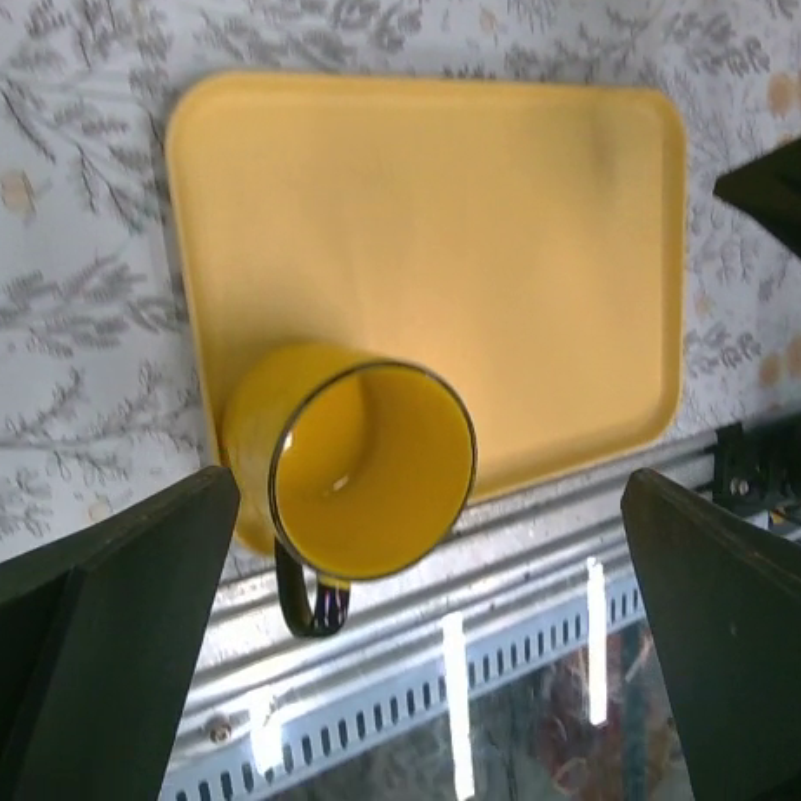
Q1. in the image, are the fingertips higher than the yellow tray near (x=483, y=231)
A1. Nope

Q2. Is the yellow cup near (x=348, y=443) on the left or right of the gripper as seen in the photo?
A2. left

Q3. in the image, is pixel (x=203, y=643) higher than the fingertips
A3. Nope

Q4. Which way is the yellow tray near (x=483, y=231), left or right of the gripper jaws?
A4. right

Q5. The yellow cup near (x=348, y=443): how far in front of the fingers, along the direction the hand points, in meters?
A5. 0.114

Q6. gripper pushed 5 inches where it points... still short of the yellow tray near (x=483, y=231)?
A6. Yep

